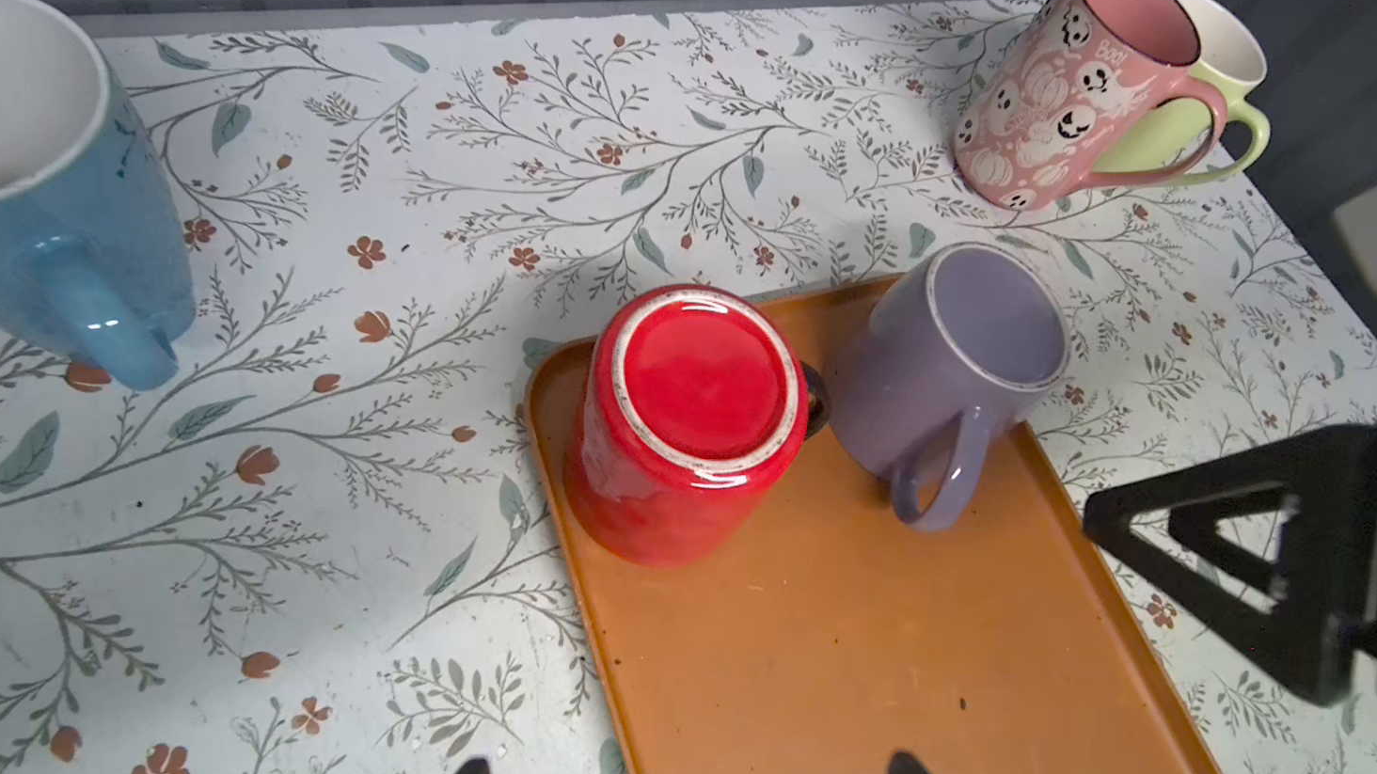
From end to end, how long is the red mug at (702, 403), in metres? The longest visible dimension of the red mug at (702, 403) is 0.108 metres.
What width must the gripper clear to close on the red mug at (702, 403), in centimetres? The red mug at (702, 403) is approximately 7.4 centimetres in width.
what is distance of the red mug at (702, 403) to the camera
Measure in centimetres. The distance between the lens and the red mug at (702, 403) is 22.5 centimetres.
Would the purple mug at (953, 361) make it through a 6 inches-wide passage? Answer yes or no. Yes
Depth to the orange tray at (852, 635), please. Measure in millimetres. The orange tray at (852, 635) sits 295 millimetres from the camera.
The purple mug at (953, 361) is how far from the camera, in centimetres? Relative to the camera, the purple mug at (953, 361) sits at a depth of 26.4 centimetres.
